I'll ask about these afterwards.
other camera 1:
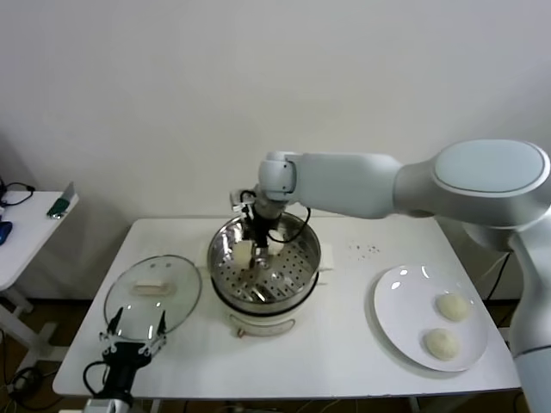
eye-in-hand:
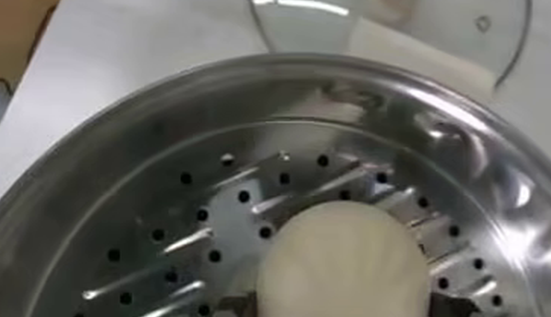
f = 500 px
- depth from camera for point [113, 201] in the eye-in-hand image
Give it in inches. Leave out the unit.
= 10.3
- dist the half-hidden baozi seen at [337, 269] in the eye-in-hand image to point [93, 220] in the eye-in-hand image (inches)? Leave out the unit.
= 5.0
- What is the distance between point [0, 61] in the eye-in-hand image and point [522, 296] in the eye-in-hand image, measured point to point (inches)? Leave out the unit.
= 49.5
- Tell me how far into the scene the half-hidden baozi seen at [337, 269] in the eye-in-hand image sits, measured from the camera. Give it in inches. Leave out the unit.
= 8.7
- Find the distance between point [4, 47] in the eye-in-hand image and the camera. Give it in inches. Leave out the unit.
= 48.0
